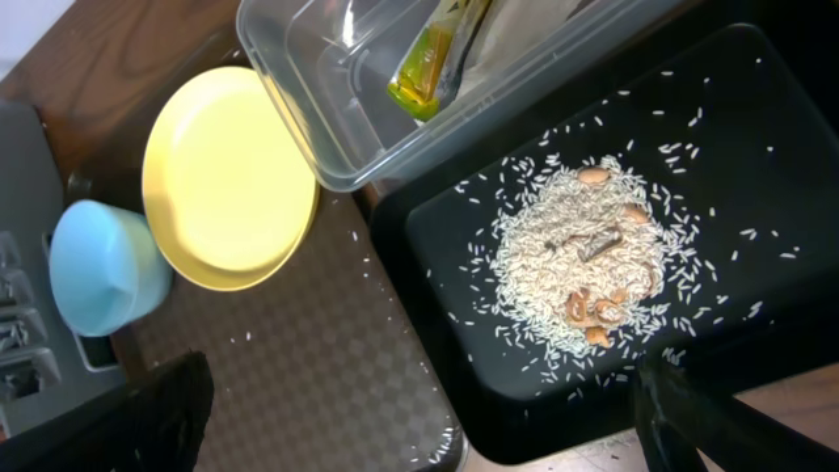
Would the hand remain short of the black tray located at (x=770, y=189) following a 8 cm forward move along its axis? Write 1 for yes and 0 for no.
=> 1
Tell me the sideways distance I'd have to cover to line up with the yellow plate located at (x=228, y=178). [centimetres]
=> Left 16.6 cm.
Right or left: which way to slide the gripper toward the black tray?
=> Right.
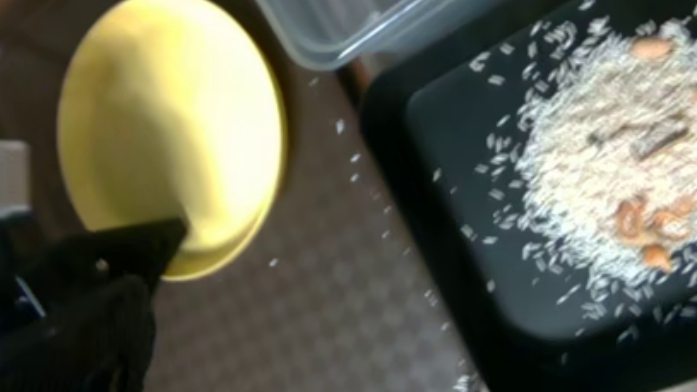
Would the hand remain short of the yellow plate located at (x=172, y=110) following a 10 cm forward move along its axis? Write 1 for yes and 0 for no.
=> 1
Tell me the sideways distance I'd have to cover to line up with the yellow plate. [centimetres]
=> Left 16.8 cm.
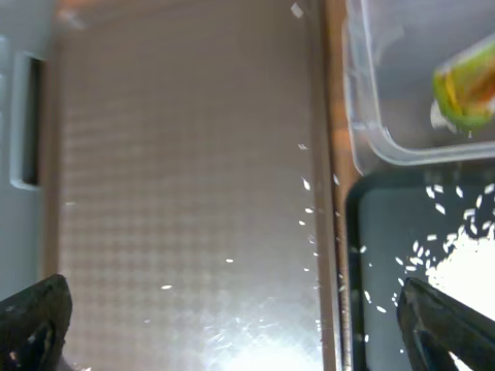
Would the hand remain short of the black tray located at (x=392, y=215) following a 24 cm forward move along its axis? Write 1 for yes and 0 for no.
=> 0
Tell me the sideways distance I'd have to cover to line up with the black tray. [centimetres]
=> Right 12.2 cm.
